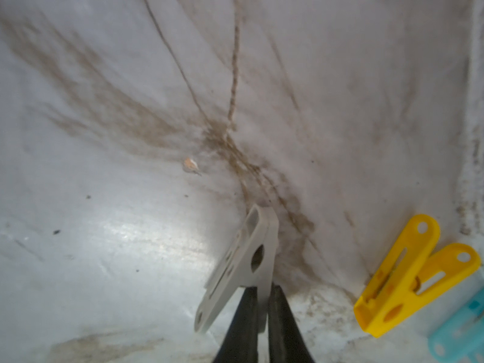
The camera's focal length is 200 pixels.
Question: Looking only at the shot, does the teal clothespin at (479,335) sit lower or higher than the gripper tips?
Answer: lower

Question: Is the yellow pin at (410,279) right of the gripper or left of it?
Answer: right

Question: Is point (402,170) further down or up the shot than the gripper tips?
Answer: up

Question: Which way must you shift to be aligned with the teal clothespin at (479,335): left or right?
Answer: right

